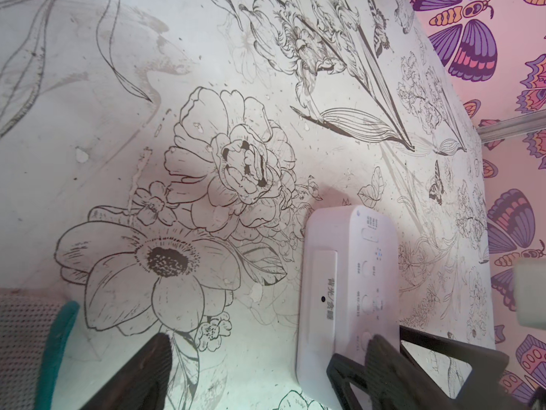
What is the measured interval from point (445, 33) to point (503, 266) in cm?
54.9

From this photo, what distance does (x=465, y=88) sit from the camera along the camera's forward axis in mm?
650

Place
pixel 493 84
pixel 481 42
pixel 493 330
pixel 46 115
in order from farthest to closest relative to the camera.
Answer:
pixel 493 84
pixel 493 330
pixel 481 42
pixel 46 115

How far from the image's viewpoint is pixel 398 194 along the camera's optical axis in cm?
34.7

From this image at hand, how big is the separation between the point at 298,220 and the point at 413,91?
36.1cm

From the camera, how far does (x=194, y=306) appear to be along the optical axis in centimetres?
15.0

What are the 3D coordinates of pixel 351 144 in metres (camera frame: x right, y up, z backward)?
(0.087, 0.063, -0.283)

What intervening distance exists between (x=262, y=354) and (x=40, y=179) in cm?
15.9

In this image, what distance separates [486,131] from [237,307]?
3.034ft

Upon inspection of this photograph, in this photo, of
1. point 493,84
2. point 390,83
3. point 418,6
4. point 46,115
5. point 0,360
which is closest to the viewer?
point 0,360

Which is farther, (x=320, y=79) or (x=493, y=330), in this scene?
(x=493, y=330)

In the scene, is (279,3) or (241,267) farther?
(279,3)

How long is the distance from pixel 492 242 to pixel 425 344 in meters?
0.679

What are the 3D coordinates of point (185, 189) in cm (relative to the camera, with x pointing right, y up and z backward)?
(-5.4, 0.8, -15.4)

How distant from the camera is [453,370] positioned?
0.401 m

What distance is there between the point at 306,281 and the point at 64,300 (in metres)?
0.152

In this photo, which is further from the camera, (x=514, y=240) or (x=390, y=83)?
(x=514, y=240)

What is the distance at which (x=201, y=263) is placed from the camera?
0.511 feet

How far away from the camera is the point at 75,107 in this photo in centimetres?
12.4

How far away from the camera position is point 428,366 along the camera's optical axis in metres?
0.345

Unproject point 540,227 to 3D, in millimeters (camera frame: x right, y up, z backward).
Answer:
(657, -53, -632)

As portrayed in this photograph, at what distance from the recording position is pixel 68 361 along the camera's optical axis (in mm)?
111

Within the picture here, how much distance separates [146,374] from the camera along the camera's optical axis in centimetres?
7.3
